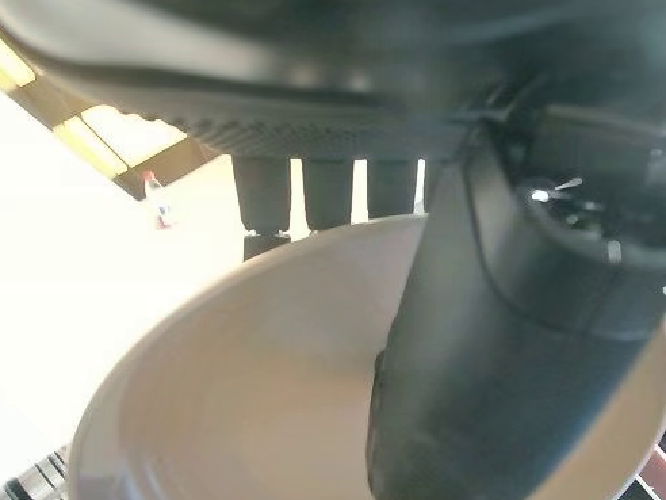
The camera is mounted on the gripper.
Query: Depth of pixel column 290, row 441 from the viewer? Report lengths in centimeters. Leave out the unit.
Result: 13.8
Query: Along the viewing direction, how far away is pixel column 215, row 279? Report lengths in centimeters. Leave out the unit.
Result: 9.0
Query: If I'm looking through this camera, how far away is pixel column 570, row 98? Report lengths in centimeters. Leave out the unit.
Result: 5.6
